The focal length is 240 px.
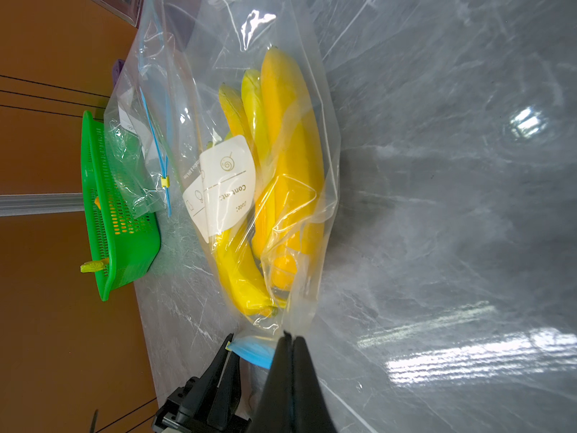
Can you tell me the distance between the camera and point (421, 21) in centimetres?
14.4

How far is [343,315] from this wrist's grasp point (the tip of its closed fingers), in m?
0.123

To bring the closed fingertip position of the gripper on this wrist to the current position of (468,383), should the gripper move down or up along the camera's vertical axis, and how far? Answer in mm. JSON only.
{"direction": "down", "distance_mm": 44}

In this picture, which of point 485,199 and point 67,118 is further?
point 67,118

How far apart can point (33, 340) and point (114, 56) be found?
68.9 cm

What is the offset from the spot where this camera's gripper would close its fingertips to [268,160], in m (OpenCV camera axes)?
(-0.016, -0.085, 0.072)

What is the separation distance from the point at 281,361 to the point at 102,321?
0.886 meters

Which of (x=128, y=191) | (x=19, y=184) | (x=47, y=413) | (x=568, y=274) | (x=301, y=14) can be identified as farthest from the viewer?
(x=19, y=184)

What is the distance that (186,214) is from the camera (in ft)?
1.396

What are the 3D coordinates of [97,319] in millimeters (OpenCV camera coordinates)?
(-563, 283, 728)

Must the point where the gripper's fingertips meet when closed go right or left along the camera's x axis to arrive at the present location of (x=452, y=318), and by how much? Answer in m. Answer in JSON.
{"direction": "right", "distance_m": 0.099}

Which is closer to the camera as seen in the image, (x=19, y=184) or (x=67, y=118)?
(x=67, y=118)

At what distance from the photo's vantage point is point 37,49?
0.471 m

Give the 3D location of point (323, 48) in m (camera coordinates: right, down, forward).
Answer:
(0.029, -0.128, 0.196)

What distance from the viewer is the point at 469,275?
0.140 meters

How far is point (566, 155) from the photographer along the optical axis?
10.9 centimetres

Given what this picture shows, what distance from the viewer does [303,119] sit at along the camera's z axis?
0.160 m

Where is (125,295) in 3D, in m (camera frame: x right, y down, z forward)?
(-0.525, 0.238, 0.796)

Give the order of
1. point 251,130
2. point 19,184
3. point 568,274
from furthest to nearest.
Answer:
point 19,184 → point 251,130 → point 568,274

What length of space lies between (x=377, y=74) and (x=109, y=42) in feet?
2.012

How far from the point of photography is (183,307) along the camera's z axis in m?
0.476

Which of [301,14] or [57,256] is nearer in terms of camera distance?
[301,14]

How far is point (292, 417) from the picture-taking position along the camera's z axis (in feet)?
0.212

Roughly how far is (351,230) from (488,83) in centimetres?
11.6

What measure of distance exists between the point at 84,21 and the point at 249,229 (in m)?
0.572

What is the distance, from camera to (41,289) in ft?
2.259

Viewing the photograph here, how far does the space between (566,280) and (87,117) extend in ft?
2.471
